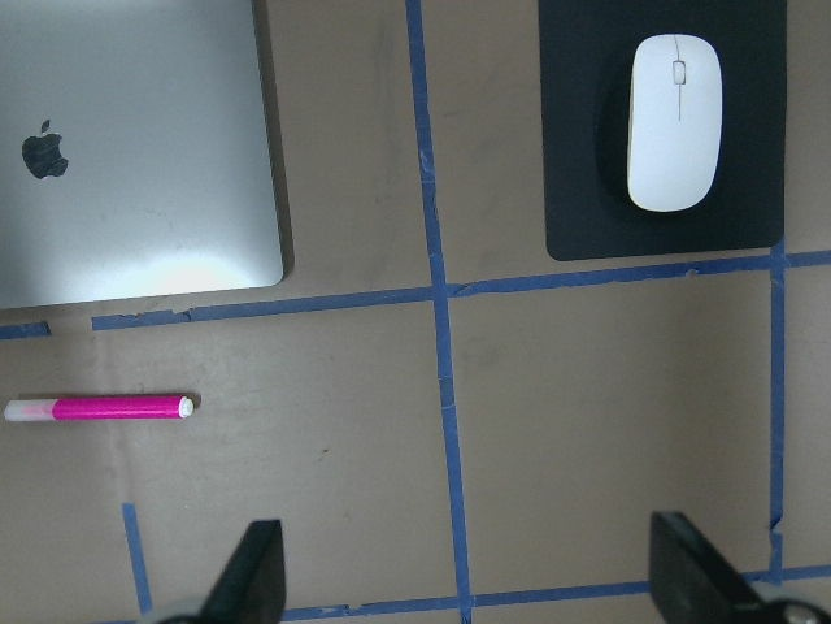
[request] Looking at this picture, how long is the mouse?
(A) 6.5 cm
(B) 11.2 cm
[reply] B
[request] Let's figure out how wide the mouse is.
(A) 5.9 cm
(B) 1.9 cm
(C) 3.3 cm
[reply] A
